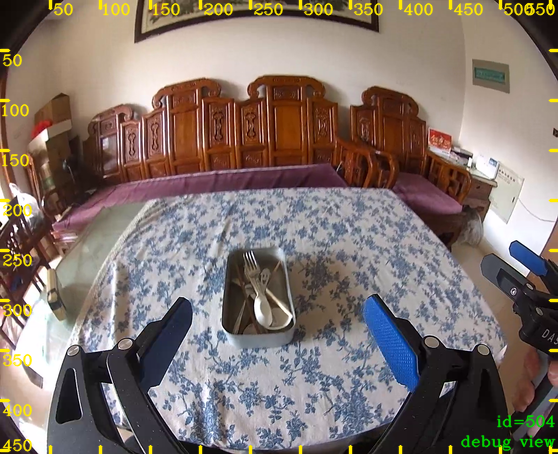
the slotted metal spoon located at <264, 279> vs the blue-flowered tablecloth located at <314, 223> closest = The slotted metal spoon
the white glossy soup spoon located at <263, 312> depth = 14.1 inches
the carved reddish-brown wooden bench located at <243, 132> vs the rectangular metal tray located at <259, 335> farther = The carved reddish-brown wooden bench
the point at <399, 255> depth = 20.7 inches
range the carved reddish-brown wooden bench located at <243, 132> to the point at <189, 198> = 29.4 inches
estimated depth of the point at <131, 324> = 13.7 inches
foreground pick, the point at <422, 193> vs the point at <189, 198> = The point at <189, 198>
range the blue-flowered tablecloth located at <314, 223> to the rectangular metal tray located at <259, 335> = 16.2 inches
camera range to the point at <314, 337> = 13.9 inches
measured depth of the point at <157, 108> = 45.0 inches
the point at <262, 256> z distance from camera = 18.9 inches
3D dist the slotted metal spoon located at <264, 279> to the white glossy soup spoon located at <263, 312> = 3.2 inches
